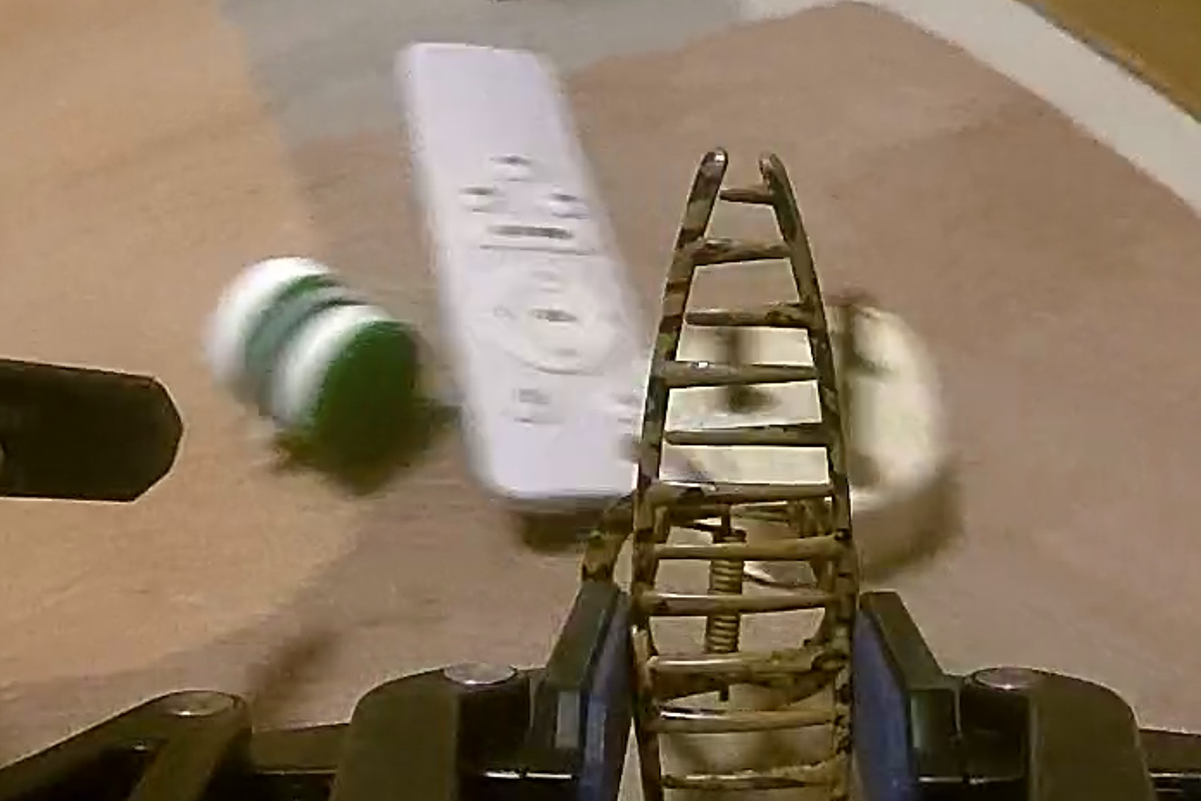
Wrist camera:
What's the overall length of the spool?
[A] 78 mm
[B] 50 mm
[C] 21 mm
[D] 32 mm
Answer:
B
Depth of the spool from the viewer?
[A] 228 mm
[B] 61 mm
[C] 118 mm
Answer:
A
What is the true 3D distance from the remote at pixel (518, 275) to the spool at pixel (311, 354)?
[A] 51 mm
[B] 80 mm
Answer:
A
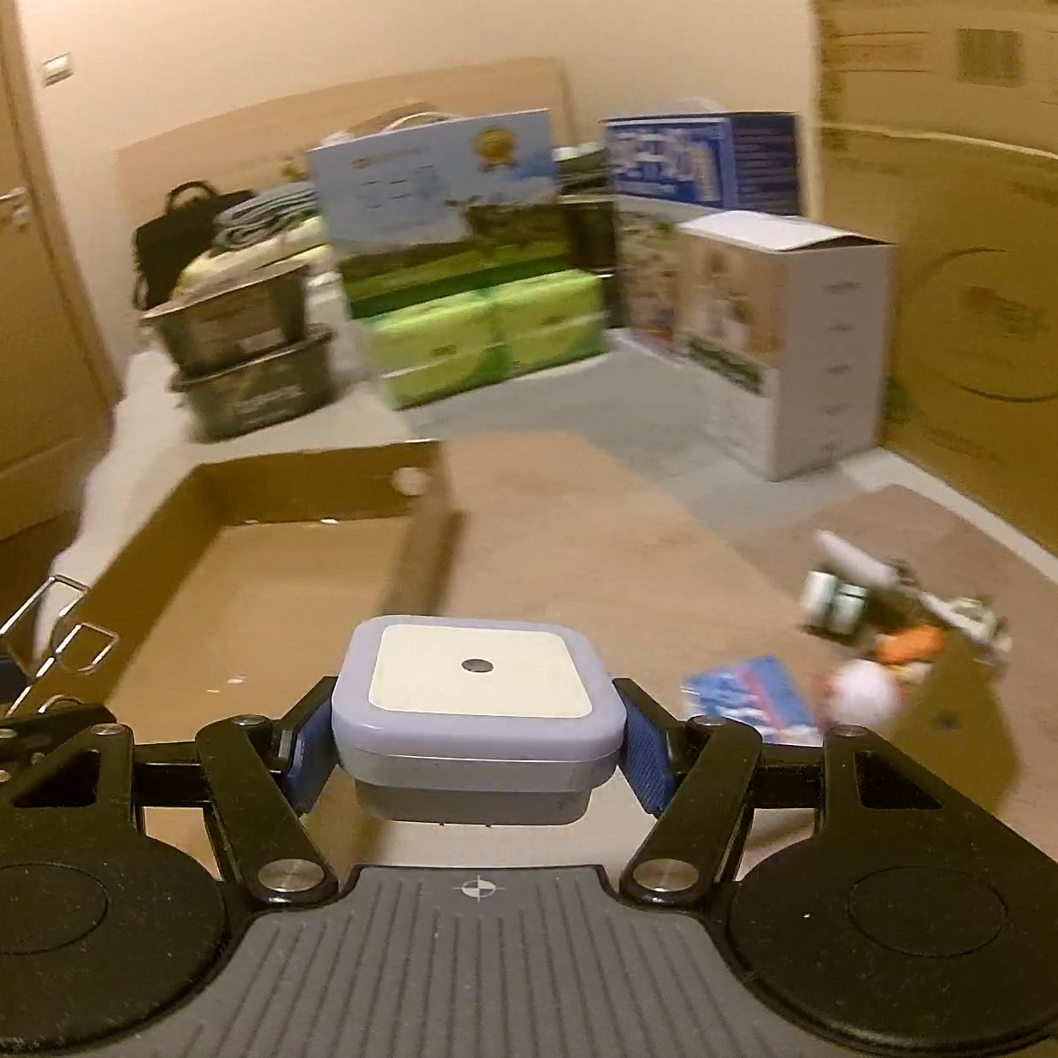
Depth of the box from the viewer?
[A] 487 mm
[B] 258 mm
Answer:
A
What is the true 3D distance from the box at pixel (299, 469) to the blue card at pixel (753, 695)?
[A] 168 mm
[B] 794 mm
[C] 366 mm
Answer:
C
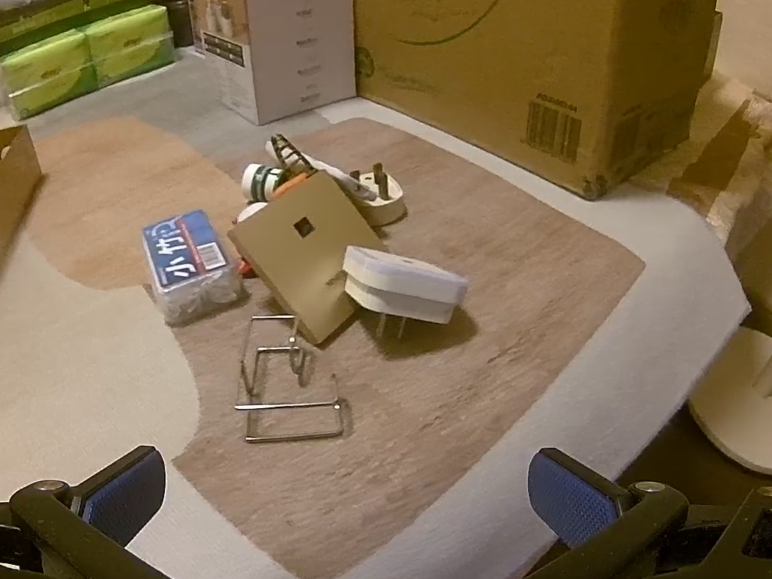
Depth of the white plug adapter from the viewer?
[A] 531 mm
[B] 926 mm
[C] 305 mm
[D] 175 mm
Answer:
C
What is the true 3D distance from the white plug adapter at pixel (404, 292) to the tan square card at pixel (303, 258)?
[A] 272 mm
[B] 40 mm
[C] 76 mm
[D] 144 mm
Answer:
C
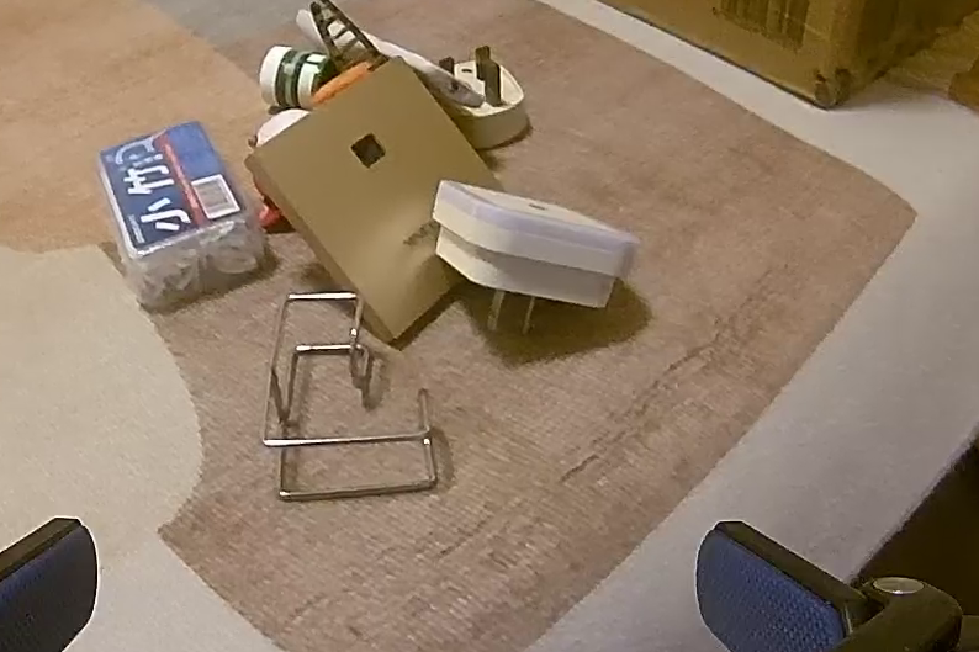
Depth of the blue printed label from the viewer?
[A] 186 mm
[B] 363 mm
[C] 96 mm
[D] 706 mm
Answer:
B
What is the true 3D distance from the blue printed label at pixel (185, 215) to the white rounded plastic plug adapter at pixel (529, 250)?
[A] 472 mm
[B] 316 mm
[C] 211 mm
[D] 141 mm
Answer:
D
